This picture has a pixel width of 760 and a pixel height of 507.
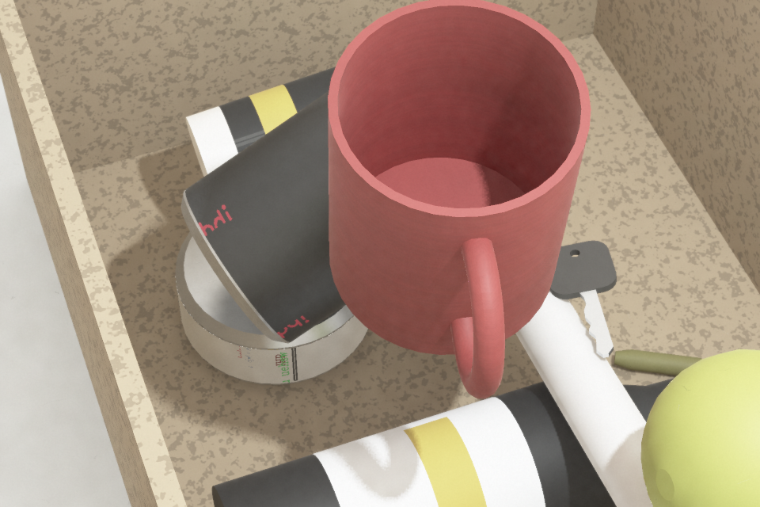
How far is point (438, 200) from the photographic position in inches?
24.19

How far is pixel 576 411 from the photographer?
24.14 inches

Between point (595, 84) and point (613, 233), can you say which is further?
point (595, 84)

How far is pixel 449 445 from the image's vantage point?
0.629 meters

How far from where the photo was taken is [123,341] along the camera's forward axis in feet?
1.730

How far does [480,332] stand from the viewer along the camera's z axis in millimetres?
510

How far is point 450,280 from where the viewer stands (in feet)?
1.770

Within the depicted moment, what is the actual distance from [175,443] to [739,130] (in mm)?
276

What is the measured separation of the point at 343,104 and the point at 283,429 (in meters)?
0.202

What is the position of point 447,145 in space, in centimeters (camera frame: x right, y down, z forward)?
(2.5, -4.0, 61.6)

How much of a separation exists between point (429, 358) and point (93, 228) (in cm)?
17.0

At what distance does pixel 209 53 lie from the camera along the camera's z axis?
30.07 inches

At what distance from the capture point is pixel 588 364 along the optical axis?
0.622 metres

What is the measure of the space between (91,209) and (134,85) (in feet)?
0.204

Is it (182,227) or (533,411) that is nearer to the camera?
(533,411)

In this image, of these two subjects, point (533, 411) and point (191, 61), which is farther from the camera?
point (191, 61)

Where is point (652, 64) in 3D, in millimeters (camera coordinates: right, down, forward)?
(129, -89, 790)
